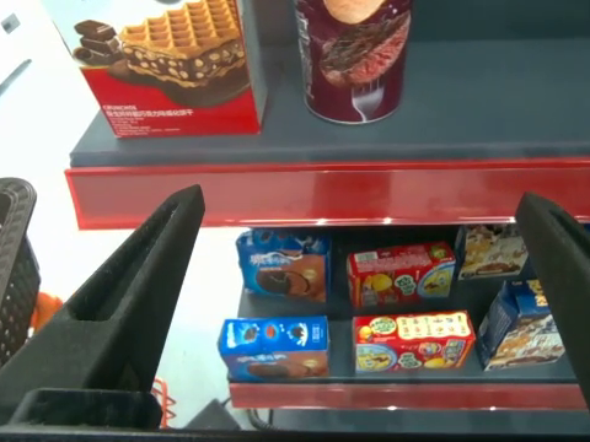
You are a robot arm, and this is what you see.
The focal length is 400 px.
Work out how far the can is from the camera's viewpoint.

about 21.1 cm

If you measured the orange box at pixel x=403, y=341 with a tape, what would you get along its longest side?

about 14.2 cm

What distance is the orange box at pixel x=403, y=341 from the camera at?

about 48.1 cm

